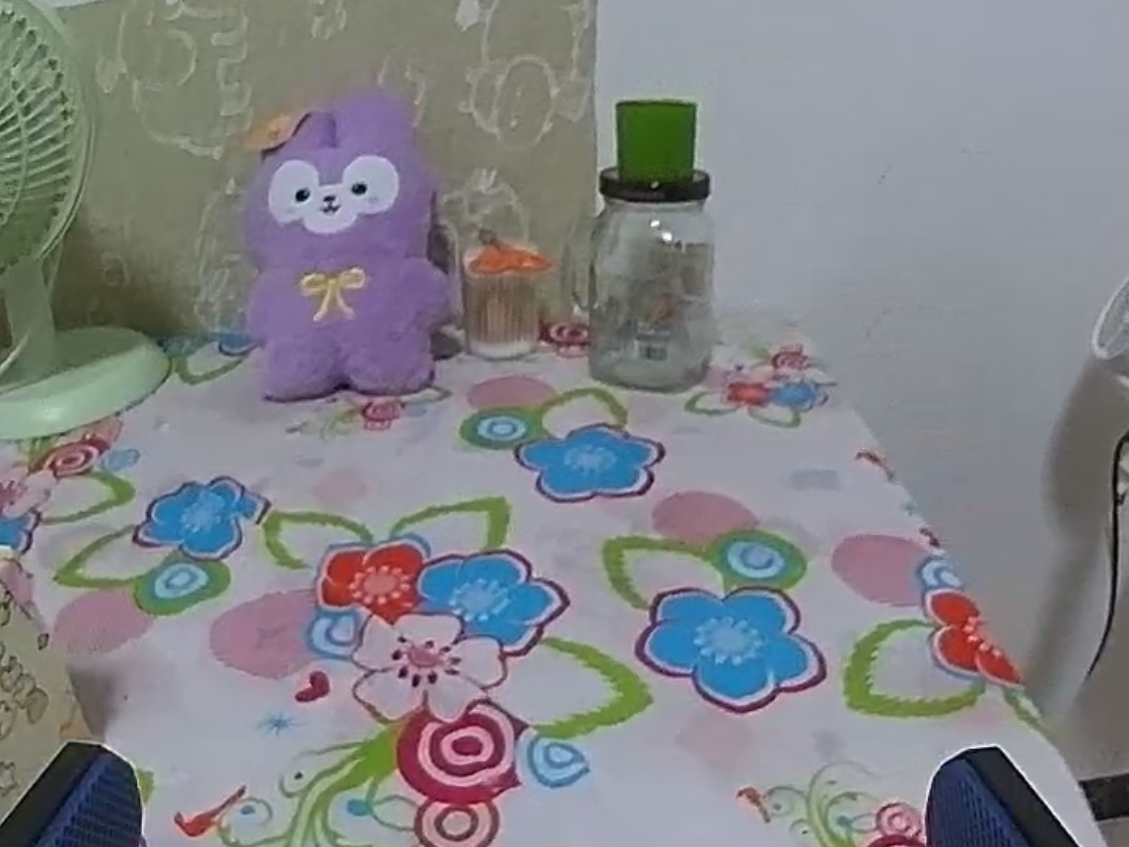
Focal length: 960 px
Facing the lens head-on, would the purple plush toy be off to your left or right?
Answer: right
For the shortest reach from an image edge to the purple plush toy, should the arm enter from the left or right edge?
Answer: left
